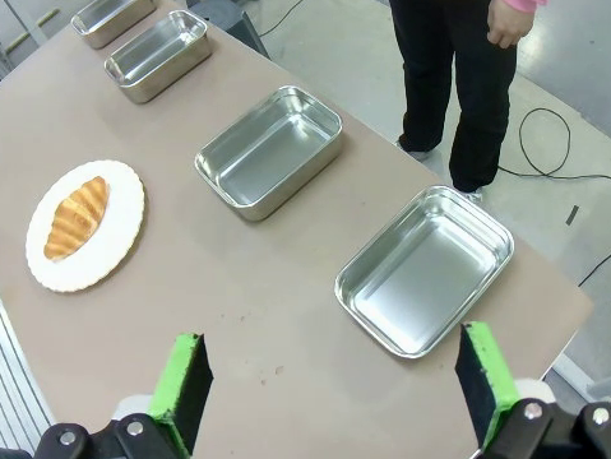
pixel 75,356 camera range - 22.2 in
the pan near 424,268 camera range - 20.8 in
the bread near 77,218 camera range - 24.6 in
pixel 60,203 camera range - 25.2 in
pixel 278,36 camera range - 81.9 in
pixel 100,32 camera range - 33.0 in
